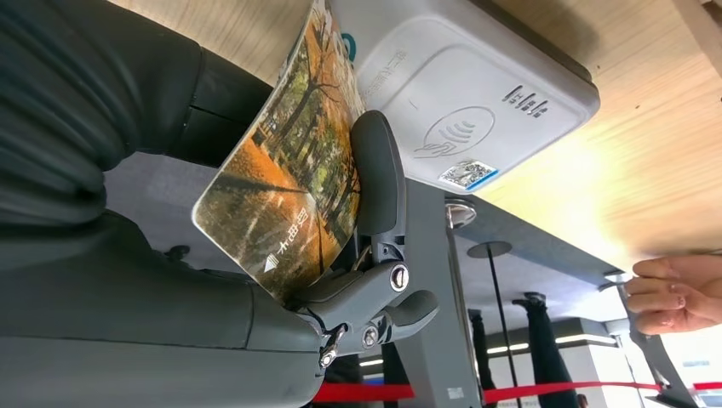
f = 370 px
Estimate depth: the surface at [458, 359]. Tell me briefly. Depth: 113.7 cm.
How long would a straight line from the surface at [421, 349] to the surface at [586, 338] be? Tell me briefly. About 476.5 cm.
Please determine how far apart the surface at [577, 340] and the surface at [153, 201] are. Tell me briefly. Estimated: 523.0 cm.
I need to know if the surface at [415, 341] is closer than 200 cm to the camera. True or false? True.
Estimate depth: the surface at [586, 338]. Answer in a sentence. I'd say 474.4 cm.
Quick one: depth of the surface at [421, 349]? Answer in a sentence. The surface at [421, 349] sits about 108.6 cm away.
